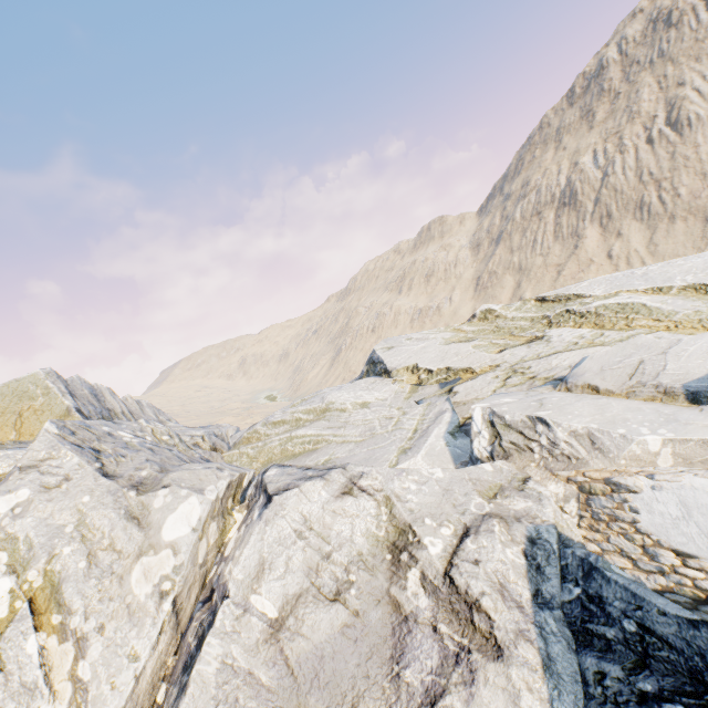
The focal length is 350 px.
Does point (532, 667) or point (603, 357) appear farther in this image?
point (603, 357)

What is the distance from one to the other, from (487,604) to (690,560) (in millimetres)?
3472

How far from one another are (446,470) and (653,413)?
426cm

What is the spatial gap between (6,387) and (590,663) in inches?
798

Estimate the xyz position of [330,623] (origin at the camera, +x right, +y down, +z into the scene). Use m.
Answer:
(-0.34, 3.90, 5.12)

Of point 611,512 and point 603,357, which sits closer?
point 611,512

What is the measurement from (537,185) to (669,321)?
211ft

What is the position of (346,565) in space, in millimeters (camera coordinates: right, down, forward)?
(-114, 3364, 5621)

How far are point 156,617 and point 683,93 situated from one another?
232 feet

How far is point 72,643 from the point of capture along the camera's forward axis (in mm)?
4902

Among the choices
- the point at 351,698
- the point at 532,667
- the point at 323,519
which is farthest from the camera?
the point at 323,519

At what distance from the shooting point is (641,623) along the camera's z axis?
423 cm

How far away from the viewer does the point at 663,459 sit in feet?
20.0

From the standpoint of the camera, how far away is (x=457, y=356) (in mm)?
14430

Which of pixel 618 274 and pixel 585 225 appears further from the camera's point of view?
pixel 585 225

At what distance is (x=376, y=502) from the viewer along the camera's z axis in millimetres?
6293

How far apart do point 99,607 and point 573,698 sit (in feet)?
20.5

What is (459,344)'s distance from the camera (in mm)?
15211

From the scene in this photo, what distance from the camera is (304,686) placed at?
470 cm

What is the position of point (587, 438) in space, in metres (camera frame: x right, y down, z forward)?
(4.30, 1.55, 6.50)

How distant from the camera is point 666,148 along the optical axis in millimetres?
43625

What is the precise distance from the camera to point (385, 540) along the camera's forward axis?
587 cm

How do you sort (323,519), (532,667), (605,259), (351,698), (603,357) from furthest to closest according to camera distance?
(605,259) → (603,357) → (323,519) → (351,698) → (532,667)
